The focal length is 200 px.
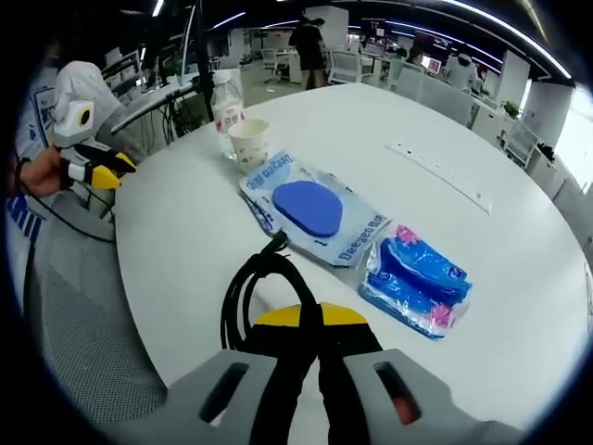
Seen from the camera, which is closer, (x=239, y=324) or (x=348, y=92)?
(x=239, y=324)

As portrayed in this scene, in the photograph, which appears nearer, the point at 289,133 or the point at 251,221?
the point at 251,221

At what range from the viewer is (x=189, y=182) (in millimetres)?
328

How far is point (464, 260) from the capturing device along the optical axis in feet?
0.713

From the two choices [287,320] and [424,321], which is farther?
[424,321]

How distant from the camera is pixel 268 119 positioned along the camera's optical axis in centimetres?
49.2

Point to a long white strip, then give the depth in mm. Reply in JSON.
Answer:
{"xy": [437, 174], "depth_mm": 342}

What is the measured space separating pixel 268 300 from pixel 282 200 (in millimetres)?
138

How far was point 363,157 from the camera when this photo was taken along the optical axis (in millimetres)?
368

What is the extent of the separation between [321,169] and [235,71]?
1.962 meters

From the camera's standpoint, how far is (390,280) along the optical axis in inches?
7.91

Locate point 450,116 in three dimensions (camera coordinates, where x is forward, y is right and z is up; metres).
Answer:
(0.697, 0.748, 0.516)

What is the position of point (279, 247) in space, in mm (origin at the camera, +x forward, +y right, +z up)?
(161, -21, -25)

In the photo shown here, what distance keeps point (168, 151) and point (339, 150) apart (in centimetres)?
44.3

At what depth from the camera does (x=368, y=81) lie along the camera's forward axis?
90.67 inches

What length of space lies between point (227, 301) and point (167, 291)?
11.5cm

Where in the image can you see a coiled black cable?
(258,288)

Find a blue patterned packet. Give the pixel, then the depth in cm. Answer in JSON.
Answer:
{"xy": [413, 276], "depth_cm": 18.8}

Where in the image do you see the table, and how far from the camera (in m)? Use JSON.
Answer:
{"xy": [185, 232], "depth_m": 0.255}

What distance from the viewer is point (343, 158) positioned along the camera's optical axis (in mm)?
362

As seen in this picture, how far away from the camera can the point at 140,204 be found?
295 mm
